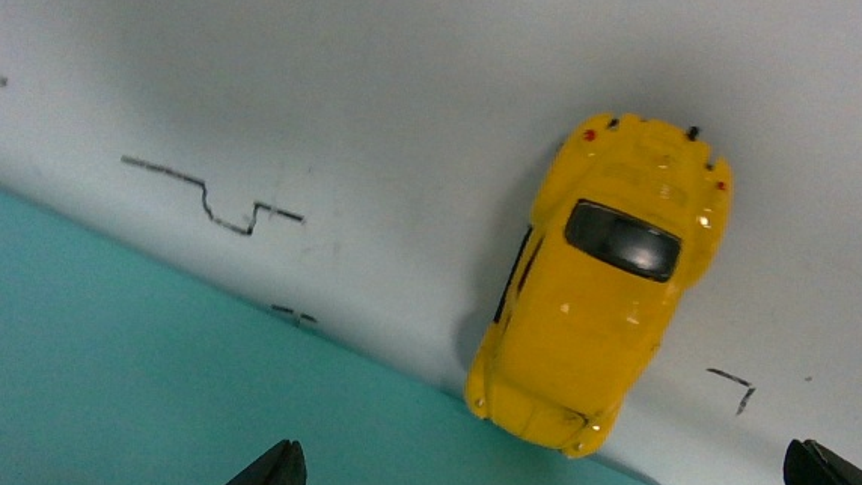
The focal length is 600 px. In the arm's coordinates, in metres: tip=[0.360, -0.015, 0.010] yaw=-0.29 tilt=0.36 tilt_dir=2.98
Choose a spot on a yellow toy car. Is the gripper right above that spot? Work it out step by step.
Yellow toy car: pixel (603, 288)
Spot straight below the gripper: (594, 302)
Error right in the image ≈ 0.002 m
Error up in the image ≈ 0.004 m
Image right, in the arm's axes = (cos(yaw), sin(yaw)) = (cos(-0.29), sin(-0.29)) = (0.958, -0.286)
Image up, in the arm's axes = (-sin(yaw), cos(yaw)) = (0.286, 0.958)
Move = error right · image right + error up · image up = 0.002 · (0.958, -0.286) + 0.004 · (0.286, 0.958) = (0.003, 0.003) m
Target = tip + move = (0.360, -0.015) + (0.003, 0.003) = (0.363, -0.012) m
Distance to move = √(0.003² + 0.003²) = 0.004 m
Lined up (within 0.02 m)? 0.004 < 0.02, so yes
